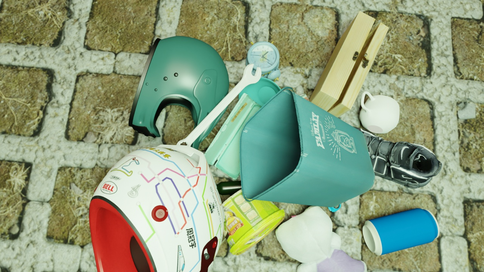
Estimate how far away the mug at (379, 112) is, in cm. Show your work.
Endpoints: (379, 95), (379, 133)
Actual size ≈ 9.3 cm
Size in pixels = 133 - 95 = 38 px
Focal length ≈ 350 px
Distance = focal length * actual size / size in pixels = 350 * 9.3 / 38 = 85.7 cm
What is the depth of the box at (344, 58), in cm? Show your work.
Endpoints: (373, 18), (326, 111)
Actual size ≈ 25.0 cm
Size in pixels = sqrt((373 - 326)^2 + (111 - 18)^2) = 104 px
Distance = focal length * actual size / size in pixels = 350 * 25.0 / 104 = 84.1 cm
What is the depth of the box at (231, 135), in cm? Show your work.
Endpoints: (259, 105), (218, 169)
Actual size ≈ 17.7 cm
Size in pixels = sqrt((259 - 218)^2 + (169 - 105)^2) = 76 px
Distance = focal length * actual size / size in pixels = 350 * 17.7 / 76 = 81.5 cm
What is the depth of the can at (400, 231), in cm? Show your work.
Endpoints: (364, 240), (437, 222)
Actual size ≈ 17.0 cm
Size in pixels = sqrt((437 - 364)^2 + (240 - 222)^2) = 75 px
Distance = focal length * actual size / size in pixels = 350 * 17.0 / 75 = 79.3 cm
